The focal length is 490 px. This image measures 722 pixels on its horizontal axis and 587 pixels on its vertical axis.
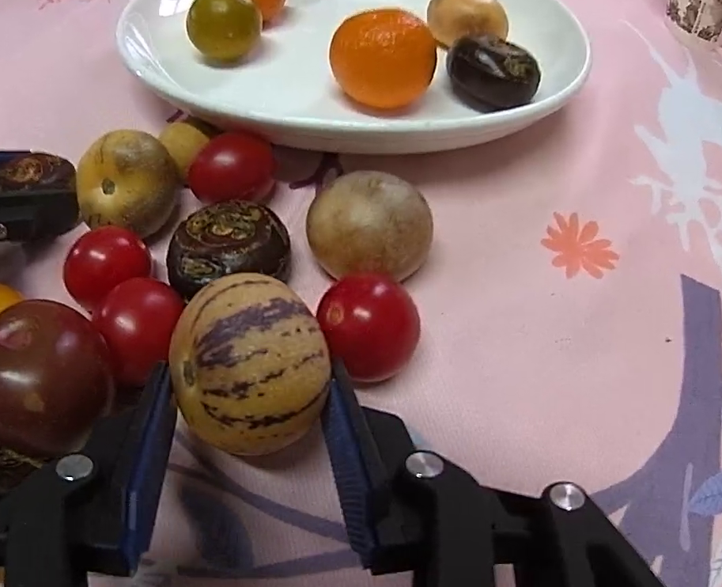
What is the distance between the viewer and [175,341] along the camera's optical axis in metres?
0.111

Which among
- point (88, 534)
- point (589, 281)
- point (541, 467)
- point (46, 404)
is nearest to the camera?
point (88, 534)

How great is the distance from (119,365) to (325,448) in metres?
0.062

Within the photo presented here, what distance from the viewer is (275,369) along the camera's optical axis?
0.103 meters

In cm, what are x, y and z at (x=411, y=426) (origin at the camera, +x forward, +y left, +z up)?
(13.9, -1.6, -3.8)

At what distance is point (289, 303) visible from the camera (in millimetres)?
112

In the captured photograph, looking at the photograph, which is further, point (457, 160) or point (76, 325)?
point (457, 160)

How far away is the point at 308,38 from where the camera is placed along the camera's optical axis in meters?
0.244

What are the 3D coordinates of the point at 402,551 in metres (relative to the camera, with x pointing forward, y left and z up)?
(0.070, -0.008, -0.041)

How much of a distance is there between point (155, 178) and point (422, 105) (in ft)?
0.403

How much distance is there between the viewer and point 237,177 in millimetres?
161

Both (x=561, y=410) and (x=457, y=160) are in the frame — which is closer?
(x=561, y=410)

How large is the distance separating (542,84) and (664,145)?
8.2 centimetres

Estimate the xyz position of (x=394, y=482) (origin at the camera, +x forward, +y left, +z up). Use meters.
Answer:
(0.081, -0.007, -0.033)

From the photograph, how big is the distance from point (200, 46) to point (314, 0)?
0.103 meters

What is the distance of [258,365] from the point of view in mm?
102

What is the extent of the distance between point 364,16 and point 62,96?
0.575 ft

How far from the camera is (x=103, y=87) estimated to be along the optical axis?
0.734 feet

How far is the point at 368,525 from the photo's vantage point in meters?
0.073

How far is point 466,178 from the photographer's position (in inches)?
7.64

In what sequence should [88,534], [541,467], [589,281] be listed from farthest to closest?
[589,281] → [541,467] → [88,534]

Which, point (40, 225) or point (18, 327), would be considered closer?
point (18, 327)

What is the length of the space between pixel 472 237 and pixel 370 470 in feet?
0.375
